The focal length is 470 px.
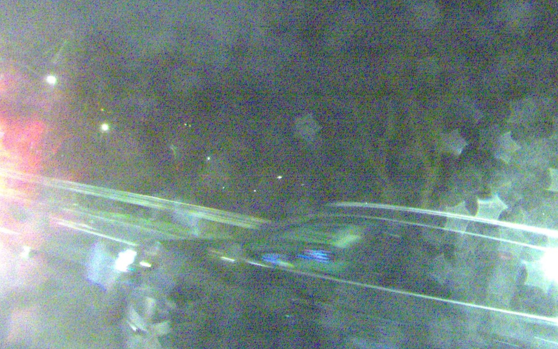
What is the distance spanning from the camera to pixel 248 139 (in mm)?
19668

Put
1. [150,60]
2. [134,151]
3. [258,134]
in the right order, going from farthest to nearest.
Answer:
1. [150,60]
2. [134,151]
3. [258,134]

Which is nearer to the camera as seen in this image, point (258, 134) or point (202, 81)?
point (258, 134)

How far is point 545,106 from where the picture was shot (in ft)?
36.8

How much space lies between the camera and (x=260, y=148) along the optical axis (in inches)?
773

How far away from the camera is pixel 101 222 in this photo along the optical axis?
46.8ft

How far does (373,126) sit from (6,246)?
10.8 m

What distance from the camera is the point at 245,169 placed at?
19243 mm

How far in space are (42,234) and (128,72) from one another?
2504 centimetres

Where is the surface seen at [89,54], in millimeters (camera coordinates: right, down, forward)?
(-11818, -7241, 32286)

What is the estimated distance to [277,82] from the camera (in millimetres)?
21177

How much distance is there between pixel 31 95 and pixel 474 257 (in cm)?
3525

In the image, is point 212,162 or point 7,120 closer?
point 212,162

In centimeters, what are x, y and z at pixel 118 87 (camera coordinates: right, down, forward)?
(-1064, -563, 3414)

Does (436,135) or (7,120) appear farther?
(7,120)

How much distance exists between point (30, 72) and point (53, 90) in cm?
165

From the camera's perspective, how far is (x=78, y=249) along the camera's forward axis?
28.5 feet

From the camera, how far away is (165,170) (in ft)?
64.8

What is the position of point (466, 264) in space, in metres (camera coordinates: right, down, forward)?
(1.03, 0.48, 2.49)

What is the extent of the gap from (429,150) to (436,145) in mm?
962

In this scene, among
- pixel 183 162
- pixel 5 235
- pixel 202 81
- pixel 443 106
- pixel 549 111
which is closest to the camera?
pixel 5 235

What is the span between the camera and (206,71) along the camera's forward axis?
34239 mm

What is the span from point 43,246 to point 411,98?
10.1 m
